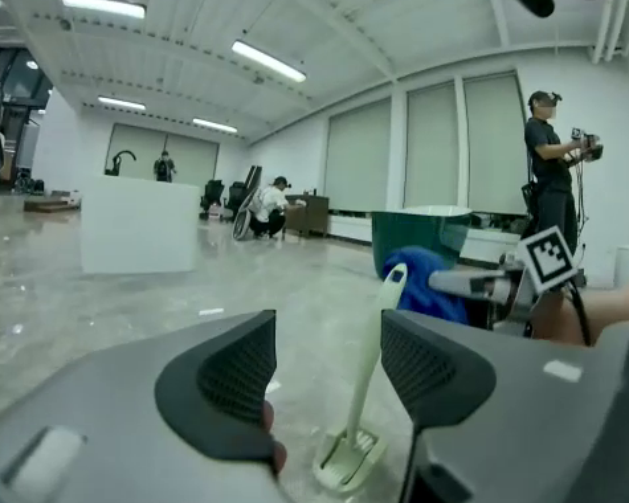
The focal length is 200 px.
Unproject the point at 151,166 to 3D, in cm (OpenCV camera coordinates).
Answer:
(-464.2, -219.4, 447.0)

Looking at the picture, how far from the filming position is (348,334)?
76.3 centimetres

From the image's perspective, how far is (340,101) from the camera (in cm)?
314.0

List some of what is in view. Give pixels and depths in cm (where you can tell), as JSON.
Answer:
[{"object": "toilet brush", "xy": [360, 395], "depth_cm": 20.8}, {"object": "white counter", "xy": [139, 225]}]

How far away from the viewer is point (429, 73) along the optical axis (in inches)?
74.25

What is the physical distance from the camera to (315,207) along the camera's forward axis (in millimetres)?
3305

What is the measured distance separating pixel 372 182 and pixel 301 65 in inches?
88.57

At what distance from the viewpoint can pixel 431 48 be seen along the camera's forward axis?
152.5cm

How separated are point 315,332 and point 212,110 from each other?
547.3 cm

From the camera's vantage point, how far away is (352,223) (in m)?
3.21

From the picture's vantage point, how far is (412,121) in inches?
92.38

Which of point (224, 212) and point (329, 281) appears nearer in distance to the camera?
point (329, 281)

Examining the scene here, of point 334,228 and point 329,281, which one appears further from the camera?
point 334,228

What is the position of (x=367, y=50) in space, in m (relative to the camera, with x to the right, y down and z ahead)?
(0.632, -2.504, 1.693)

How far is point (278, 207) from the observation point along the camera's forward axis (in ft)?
9.05

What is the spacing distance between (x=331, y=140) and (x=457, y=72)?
2499mm

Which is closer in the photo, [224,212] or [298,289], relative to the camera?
[298,289]

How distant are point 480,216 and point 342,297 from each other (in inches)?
83.47
